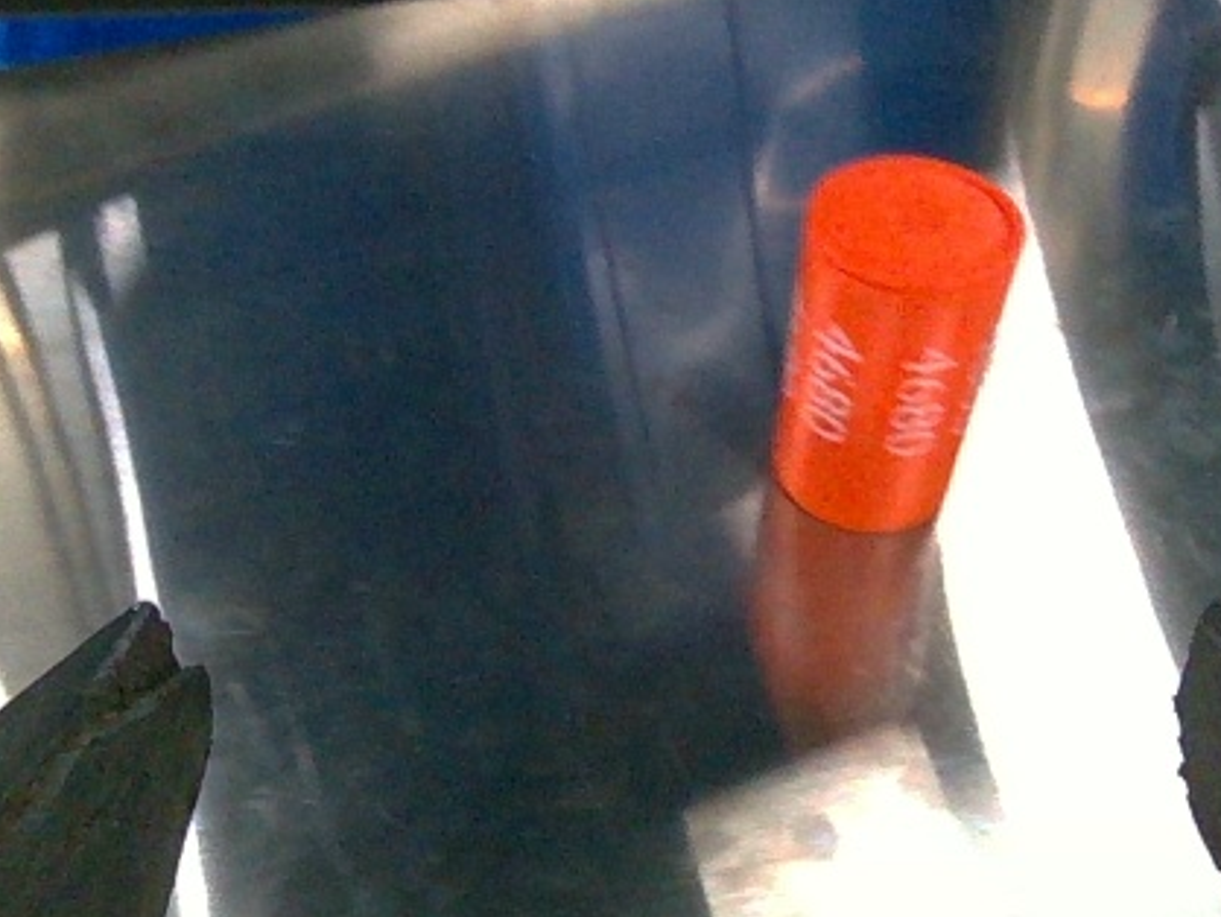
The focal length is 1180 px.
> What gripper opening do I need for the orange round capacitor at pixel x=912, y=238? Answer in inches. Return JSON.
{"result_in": 1.7}
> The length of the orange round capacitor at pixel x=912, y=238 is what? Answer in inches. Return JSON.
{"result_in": 3.6}
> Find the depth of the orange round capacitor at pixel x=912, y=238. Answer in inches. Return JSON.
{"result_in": 9.8}
